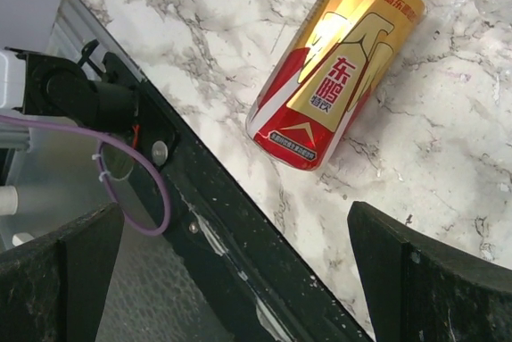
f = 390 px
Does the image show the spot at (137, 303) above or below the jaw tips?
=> below
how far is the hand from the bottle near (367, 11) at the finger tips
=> about 16.5 cm
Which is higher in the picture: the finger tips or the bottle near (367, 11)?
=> the bottle near (367, 11)
